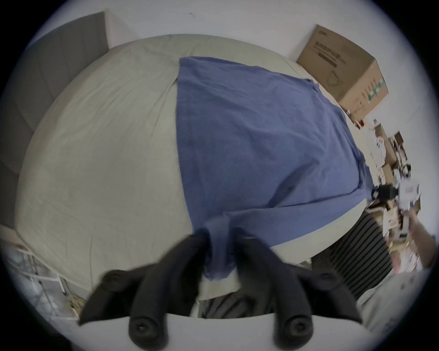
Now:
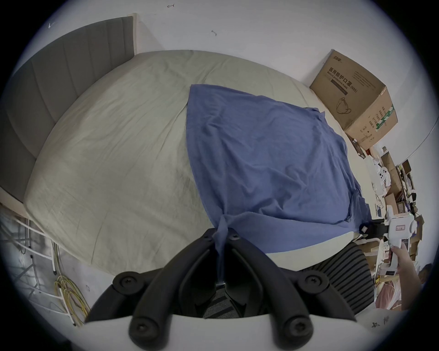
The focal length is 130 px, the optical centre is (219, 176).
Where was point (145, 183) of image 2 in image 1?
[141, 169]
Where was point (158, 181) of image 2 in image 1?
[157, 163]
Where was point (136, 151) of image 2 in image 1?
[123, 132]
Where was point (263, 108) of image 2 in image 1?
[262, 77]
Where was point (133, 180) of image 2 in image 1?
[124, 169]
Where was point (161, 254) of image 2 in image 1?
hidden
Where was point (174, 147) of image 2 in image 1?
[172, 119]
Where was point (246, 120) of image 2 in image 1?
[248, 88]
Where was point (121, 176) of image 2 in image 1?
[107, 167]
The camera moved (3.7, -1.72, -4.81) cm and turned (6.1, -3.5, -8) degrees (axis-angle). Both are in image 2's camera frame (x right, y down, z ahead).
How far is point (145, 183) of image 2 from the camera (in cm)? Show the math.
Match in image 1: (141, 169)
Lens distortion: too large to triangulate
Depth by eye ≈ 18.7 cm
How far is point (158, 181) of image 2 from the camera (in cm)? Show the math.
Match in image 1: (157, 163)
Lens distortion: too large to triangulate
Depth by eye ≈ 19.3 cm
